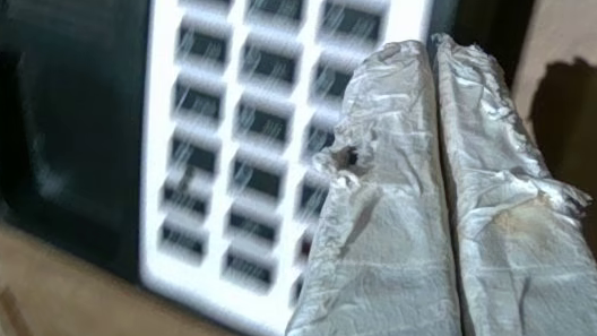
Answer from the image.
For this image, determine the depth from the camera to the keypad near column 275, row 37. roughly 16.2 cm
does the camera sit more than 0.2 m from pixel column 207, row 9 no
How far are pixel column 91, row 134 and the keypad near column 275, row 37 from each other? roughly 7.2 cm
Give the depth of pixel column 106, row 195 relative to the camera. roughly 21.2 cm
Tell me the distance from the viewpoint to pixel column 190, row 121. roughly 18.5 cm
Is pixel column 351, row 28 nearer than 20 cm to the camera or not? yes
